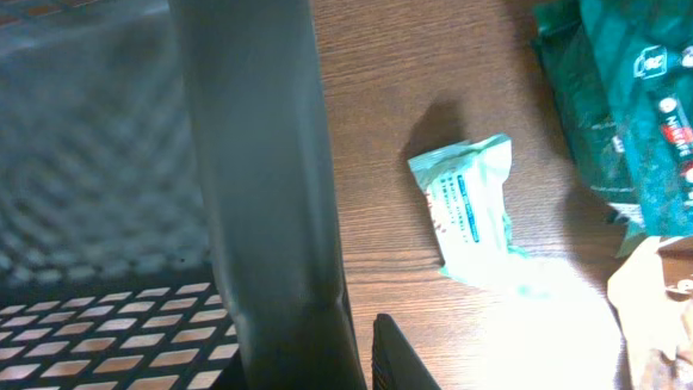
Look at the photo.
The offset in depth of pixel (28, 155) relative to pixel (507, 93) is 4.7cm.
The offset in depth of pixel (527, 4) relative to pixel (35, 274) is -7.6cm.
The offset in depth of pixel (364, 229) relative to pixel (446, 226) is 4.8cm.
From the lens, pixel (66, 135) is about 34.8cm away.
